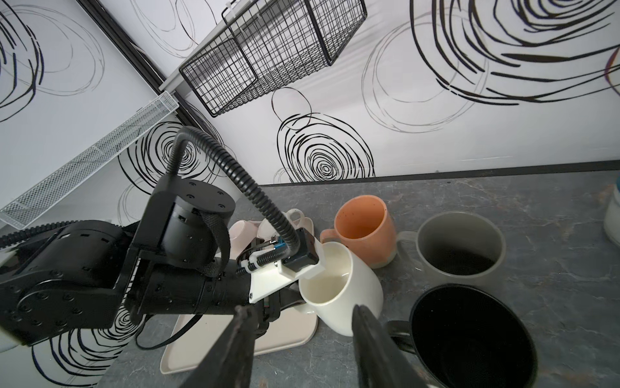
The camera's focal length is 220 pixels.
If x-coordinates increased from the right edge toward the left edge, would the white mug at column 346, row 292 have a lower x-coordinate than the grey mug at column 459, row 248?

no

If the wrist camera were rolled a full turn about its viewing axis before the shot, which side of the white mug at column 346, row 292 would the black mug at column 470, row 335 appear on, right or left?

right

